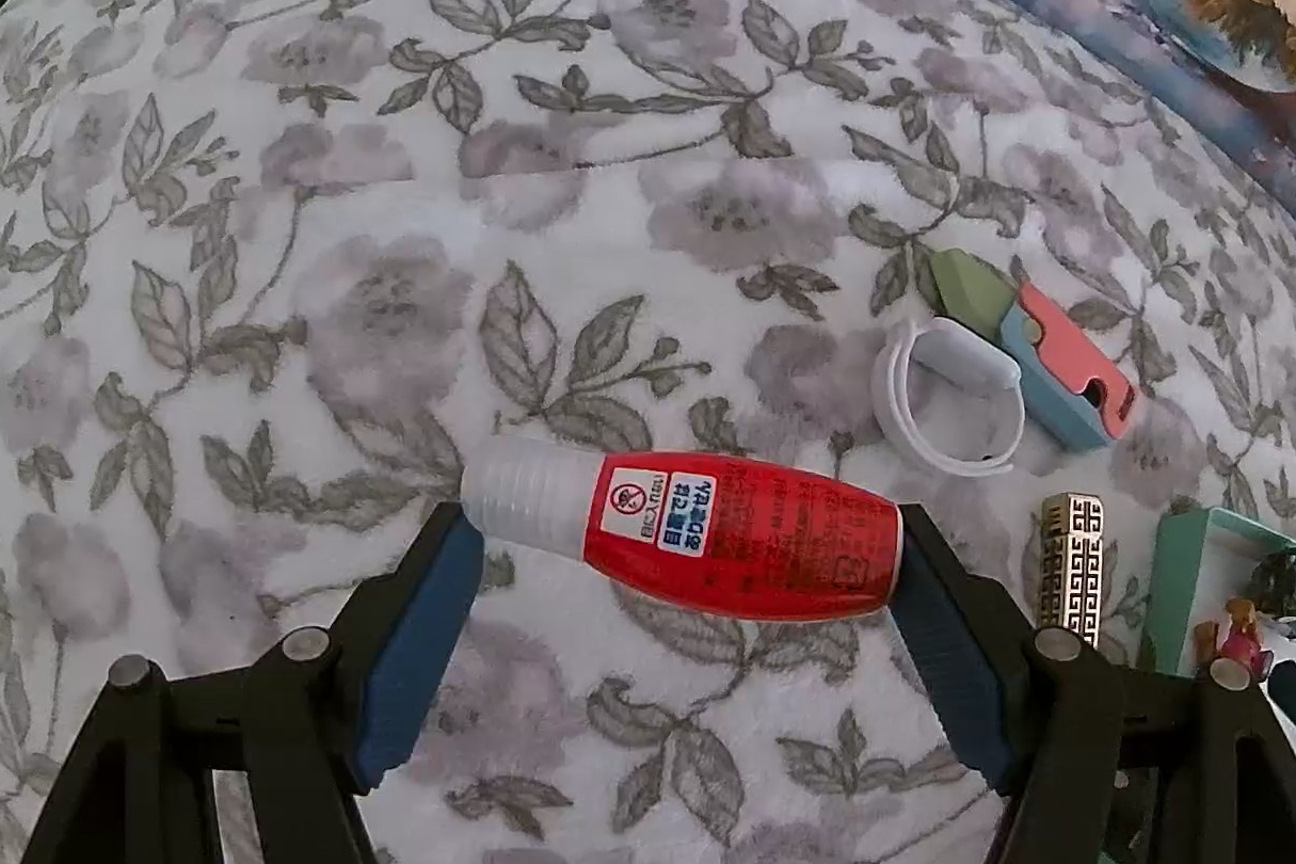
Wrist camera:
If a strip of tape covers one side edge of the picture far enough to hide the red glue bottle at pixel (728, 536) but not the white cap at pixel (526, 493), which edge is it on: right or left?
Right.
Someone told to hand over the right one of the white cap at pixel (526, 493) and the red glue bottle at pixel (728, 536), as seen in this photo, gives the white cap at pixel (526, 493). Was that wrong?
Yes.
